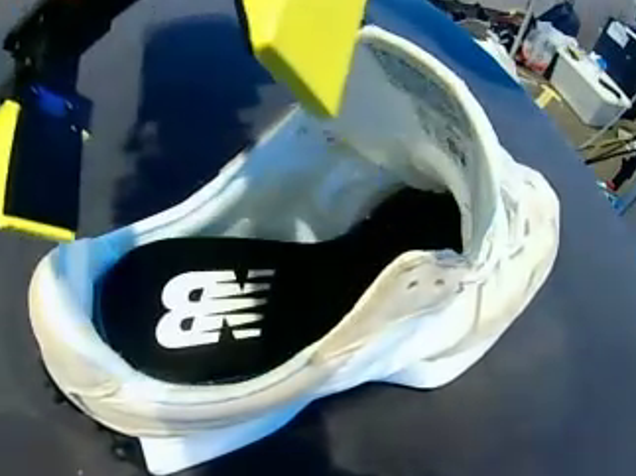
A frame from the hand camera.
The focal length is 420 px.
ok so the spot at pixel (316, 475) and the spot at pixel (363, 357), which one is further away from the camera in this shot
Probably the spot at pixel (316, 475).
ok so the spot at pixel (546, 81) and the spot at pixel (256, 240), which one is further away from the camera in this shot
Probably the spot at pixel (546, 81).
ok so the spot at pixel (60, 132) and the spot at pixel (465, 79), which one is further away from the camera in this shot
Probably the spot at pixel (465, 79).
